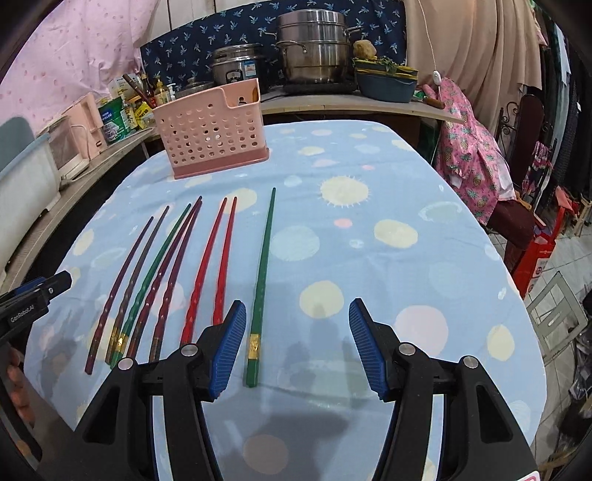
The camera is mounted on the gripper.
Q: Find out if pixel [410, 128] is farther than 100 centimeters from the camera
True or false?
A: False.
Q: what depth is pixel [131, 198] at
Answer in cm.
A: Approximately 35.5 centimeters.
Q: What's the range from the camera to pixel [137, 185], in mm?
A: Approximately 392 millimeters.
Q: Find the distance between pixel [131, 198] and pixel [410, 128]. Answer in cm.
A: Approximately 87.9 centimeters.
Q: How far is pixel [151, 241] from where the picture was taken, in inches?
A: Approximately 10.0 inches.
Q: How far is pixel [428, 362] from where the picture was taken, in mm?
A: Approximately 64 millimeters.
